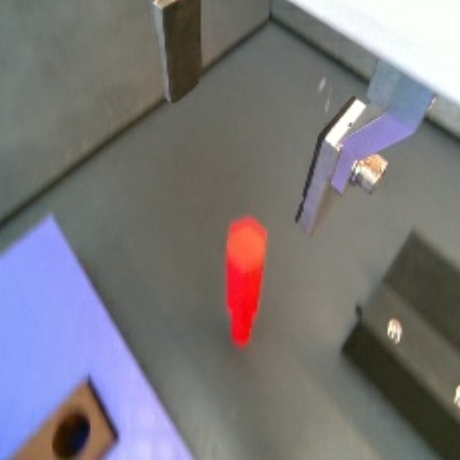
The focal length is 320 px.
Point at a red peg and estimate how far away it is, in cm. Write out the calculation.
Location: (248, 238)
Opposite edges: (227, 282), (260, 282)
Apparent size = 260 − 227 = 33 px
Real size ≈ 1.9 cm
Depth = focal length × real size ÷ apparent size = 320 × 1.9 ÷ 33 = 18.4 cm
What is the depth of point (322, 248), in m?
0.280
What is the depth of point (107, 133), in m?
0.338
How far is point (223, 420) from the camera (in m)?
0.218
